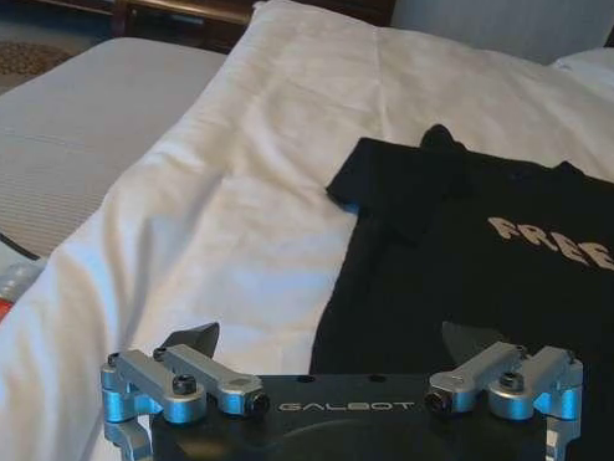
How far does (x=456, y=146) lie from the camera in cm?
68.4

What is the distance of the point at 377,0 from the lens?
9.516 ft

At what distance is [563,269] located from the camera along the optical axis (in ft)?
1.62

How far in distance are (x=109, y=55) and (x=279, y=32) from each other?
523 millimetres

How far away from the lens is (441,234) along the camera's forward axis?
19.67 inches

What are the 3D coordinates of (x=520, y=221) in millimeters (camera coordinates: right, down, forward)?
(247, -10, 568)

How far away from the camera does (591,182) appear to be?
2.293 ft

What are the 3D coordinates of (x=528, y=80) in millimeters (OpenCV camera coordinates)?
(569, -386, 1248)

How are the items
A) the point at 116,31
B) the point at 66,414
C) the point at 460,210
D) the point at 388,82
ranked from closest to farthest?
the point at 66,414
the point at 460,210
the point at 388,82
the point at 116,31

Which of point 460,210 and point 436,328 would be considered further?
point 460,210

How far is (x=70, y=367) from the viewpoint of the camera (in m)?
0.32

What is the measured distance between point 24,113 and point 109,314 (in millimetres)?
822

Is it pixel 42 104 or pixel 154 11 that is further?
pixel 154 11

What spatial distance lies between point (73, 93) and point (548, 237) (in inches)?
40.79

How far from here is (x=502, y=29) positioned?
339.0 centimetres

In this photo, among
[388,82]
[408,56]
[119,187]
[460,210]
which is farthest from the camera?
[408,56]

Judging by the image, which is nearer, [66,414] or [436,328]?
[66,414]

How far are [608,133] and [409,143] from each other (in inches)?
19.34

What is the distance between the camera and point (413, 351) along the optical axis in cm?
36.2

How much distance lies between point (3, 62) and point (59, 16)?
3.366 feet

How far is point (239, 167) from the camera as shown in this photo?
56.3 centimetres

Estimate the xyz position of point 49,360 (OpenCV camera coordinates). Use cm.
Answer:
(-16.7, 8.5, 31.7)

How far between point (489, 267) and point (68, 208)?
0.61 m
